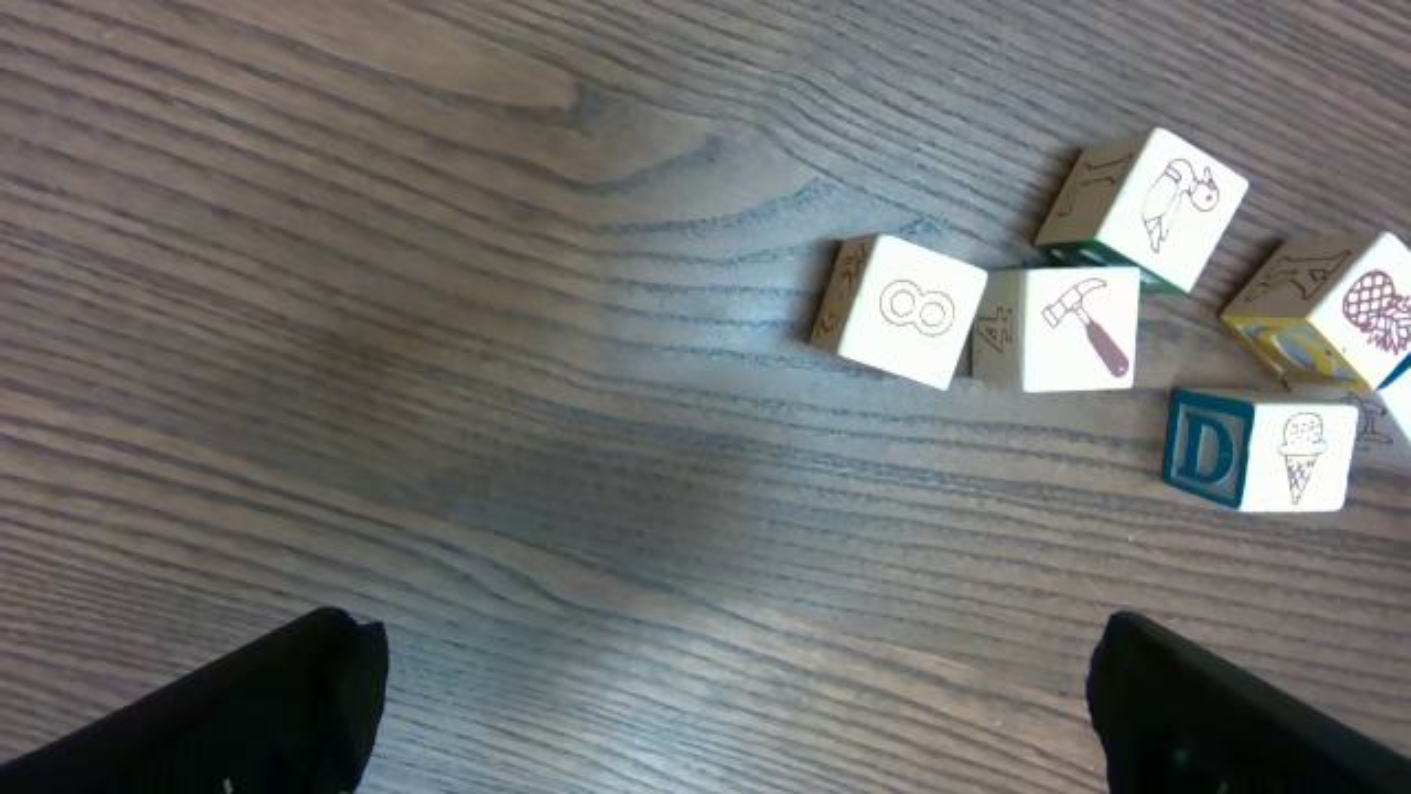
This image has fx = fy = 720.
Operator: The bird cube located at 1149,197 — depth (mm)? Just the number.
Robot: 171
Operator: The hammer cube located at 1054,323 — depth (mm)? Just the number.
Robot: 173
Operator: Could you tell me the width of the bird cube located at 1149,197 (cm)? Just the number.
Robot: 3.9
